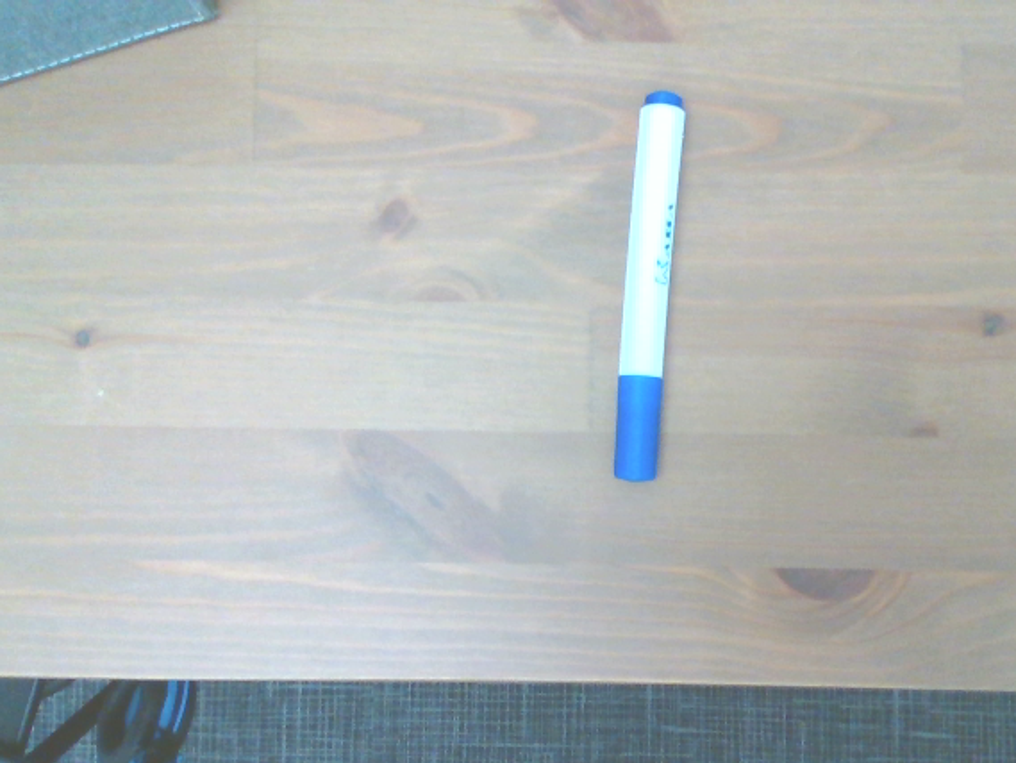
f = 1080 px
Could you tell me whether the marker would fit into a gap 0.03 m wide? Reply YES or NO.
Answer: YES
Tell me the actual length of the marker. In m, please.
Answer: about 0.130 m
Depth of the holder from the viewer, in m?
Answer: about 0.370 m
